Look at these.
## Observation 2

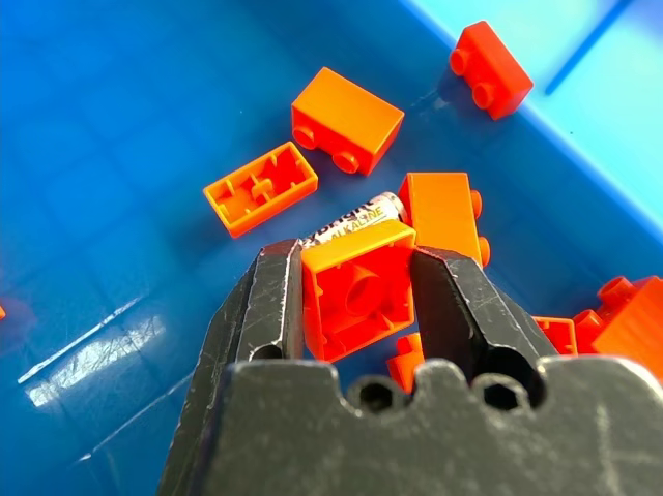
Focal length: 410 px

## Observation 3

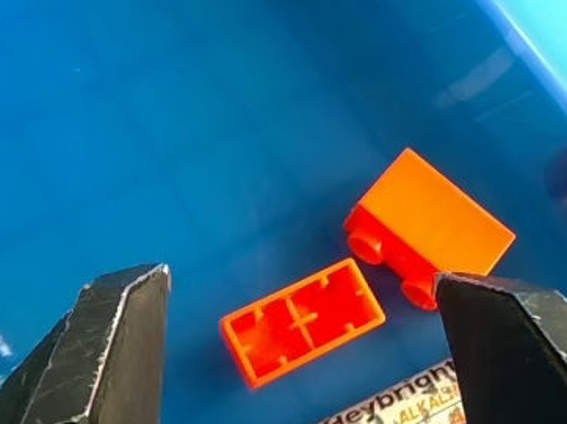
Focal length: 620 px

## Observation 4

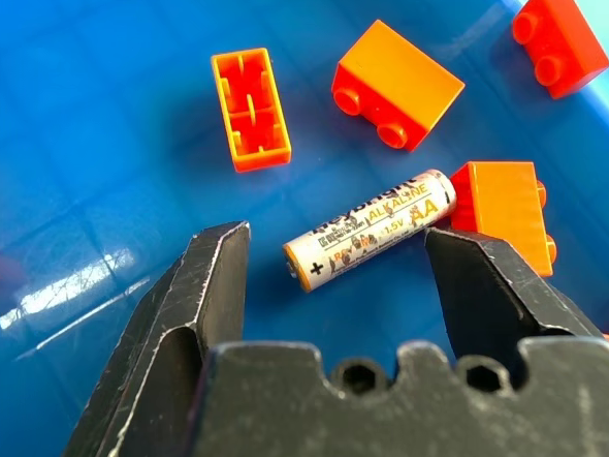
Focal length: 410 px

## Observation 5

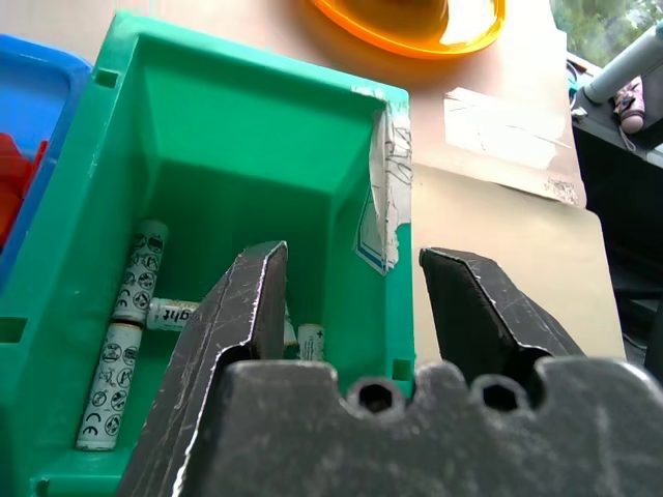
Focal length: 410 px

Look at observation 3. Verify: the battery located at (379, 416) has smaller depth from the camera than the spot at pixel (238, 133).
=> yep
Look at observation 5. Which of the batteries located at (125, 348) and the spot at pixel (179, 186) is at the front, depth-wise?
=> The batteries located at (125, 348).
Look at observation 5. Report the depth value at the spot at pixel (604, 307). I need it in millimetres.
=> The camera is 266 mm from the spot at pixel (604, 307).
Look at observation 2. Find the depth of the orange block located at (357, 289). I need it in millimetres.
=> I'd estimate 108 mm.
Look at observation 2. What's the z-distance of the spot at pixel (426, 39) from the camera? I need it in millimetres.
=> I'd say 182 mm.
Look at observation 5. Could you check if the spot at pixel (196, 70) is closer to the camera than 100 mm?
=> nope
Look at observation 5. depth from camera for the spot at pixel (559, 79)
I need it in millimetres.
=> That's 365 mm.
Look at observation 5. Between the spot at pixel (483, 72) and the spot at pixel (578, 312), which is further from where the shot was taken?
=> The spot at pixel (483, 72) is further away.
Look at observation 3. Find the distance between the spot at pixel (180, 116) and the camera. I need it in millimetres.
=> Estimated at 191 mm.
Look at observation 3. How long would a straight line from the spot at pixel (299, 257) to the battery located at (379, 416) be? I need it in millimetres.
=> About 50 mm, straight-line.
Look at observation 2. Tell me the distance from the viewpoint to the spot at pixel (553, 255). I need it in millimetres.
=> The camera is 152 mm from the spot at pixel (553, 255).
